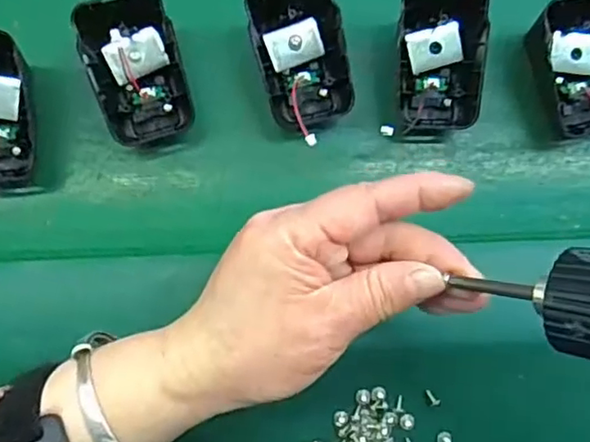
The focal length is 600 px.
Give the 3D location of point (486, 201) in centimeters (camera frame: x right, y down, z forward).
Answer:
(10.3, -1.1, 32.0)

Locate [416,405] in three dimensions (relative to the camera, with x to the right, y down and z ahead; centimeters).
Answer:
(6.2, 9.4, 30.2)

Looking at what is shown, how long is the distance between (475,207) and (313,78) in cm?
11.1

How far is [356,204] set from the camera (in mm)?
211

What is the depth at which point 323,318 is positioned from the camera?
0.21m

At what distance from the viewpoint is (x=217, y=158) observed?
32.1cm

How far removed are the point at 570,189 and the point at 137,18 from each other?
24.2 centimetres

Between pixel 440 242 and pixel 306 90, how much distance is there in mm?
127

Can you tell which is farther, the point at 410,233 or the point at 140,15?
the point at 140,15

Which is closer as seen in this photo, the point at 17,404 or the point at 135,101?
the point at 17,404

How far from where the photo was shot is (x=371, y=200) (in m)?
0.21

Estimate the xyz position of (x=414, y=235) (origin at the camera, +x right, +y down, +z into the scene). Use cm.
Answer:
(4.5, 0.6, 22.6)

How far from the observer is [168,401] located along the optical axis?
0.720 ft

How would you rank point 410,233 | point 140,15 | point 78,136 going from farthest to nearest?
point 78,136 → point 140,15 → point 410,233

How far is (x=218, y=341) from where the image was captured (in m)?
0.21

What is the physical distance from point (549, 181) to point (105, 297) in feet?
0.79

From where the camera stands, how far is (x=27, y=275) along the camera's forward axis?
30.2 cm

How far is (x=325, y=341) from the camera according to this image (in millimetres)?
215

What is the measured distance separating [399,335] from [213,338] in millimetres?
122

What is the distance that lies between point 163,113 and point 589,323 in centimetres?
22.4

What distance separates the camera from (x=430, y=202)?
8.49 inches

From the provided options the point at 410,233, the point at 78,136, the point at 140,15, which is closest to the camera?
the point at 410,233

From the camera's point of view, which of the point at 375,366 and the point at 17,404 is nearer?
the point at 17,404
